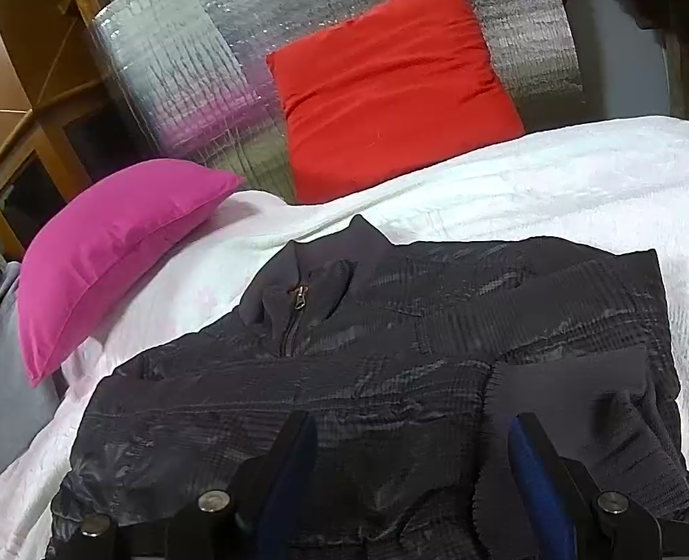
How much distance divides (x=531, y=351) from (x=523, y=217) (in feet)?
0.704

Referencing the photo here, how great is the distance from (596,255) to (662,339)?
0.094 metres

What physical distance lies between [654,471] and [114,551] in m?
0.169

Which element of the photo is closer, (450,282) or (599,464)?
(599,464)

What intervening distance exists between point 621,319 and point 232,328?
0.345 m

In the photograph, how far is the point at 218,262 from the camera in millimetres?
545

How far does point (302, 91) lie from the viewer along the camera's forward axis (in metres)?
0.748

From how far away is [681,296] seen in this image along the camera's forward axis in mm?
220

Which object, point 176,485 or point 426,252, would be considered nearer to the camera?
point 176,485

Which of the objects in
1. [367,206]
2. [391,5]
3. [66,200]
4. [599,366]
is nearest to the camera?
[599,366]

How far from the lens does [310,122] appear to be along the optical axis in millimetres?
719

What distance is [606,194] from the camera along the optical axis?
34.8 cm

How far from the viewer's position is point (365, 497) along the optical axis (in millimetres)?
169

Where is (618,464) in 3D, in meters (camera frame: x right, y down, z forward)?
(0.102, 0.070, 0.125)

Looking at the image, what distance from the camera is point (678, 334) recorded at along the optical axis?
0.202 meters

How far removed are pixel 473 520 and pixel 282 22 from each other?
35.14 inches

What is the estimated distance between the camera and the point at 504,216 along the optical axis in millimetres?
387

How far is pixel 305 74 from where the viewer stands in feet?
2.436

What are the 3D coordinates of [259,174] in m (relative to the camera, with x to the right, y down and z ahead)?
(-0.209, -0.254, 0.990)

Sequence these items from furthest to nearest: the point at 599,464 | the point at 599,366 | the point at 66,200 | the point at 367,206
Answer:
the point at 66,200 → the point at 367,206 → the point at 599,366 → the point at 599,464

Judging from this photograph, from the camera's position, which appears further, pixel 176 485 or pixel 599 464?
pixel 176 485

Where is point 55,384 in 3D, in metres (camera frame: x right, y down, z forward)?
(-0.504, 0.163, 0.587)

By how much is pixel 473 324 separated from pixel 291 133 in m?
0.603
